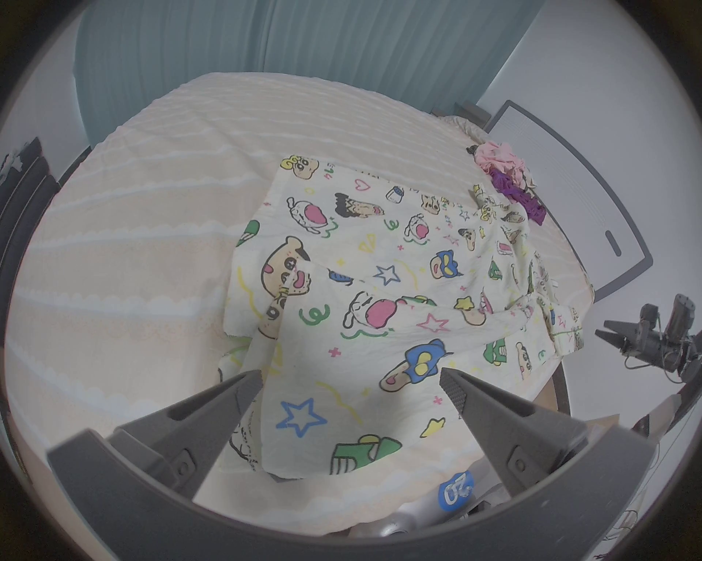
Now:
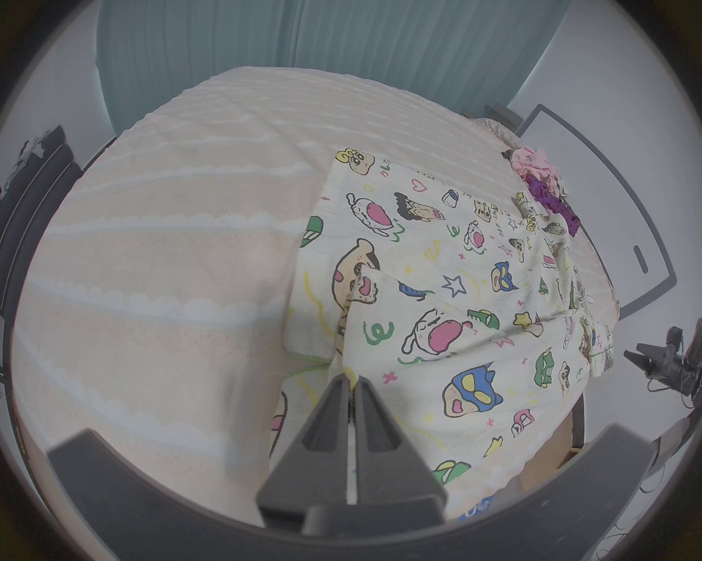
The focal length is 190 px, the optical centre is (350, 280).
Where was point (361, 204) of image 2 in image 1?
[300, 206]
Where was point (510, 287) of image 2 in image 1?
[454, 274]
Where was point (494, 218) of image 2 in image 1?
[444, 210]
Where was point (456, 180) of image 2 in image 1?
[406, 177]
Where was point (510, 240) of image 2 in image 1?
[459, 230]
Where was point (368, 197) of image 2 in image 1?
[307, 199]
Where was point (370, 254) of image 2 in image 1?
[299, 250]
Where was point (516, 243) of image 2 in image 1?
[466, 233]
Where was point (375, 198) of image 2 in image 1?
[314, 200]
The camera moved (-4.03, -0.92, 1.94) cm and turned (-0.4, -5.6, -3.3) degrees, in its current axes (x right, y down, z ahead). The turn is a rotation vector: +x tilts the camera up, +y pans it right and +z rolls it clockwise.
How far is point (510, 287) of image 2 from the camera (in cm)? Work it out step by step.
In image 1: (454, 274)
Lens distortion: too large to triangulate
Depth ≈ 18.2 cm
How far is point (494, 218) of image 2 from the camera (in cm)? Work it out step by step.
In image 1: (444, 210)
Lens distortion: too large to triangulate
Depth ≈ 25.2 cm
